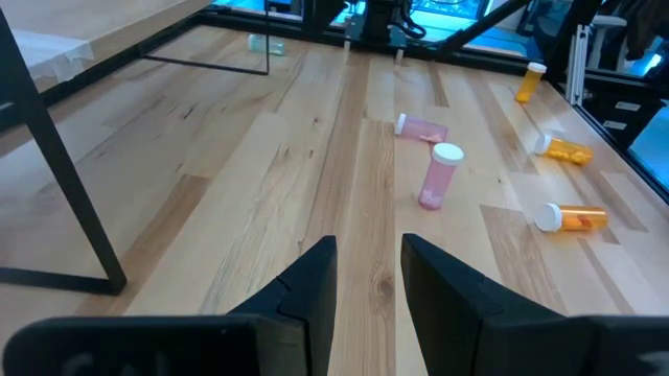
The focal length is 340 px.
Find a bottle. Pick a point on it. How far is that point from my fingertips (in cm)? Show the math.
Where the fingertips would meet: at (369, 250), depth ≈ 11.0 cm
Bottle: at (446, 153), depth ≈ 29.7 cm
Ahead = object depth − fingertip depth = 29.7 − 11.0 = 18.7 cm
Right of the fingertips ≈ 8.5 cm
Down from the fingertips ≈ -5.3 cm
Straight-line distance = √(ahead² + right² + down²) = √(18.7² + 8.5² + (-5.3)²) = 21.2 cm
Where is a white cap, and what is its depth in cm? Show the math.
Pixel: (549, 215)
Edge pixels: (548, 203), (548, 231)
Size in pixels = 231 − 203 = 28 px
Physical size ≈ 2.7 cm
Depth = focal length × physical size ÷ size in pixels = 340 × 2.7 ÷ 28 = 32.8 cm
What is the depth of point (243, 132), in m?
0.396
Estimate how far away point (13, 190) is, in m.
0.281
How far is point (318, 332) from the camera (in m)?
0.069
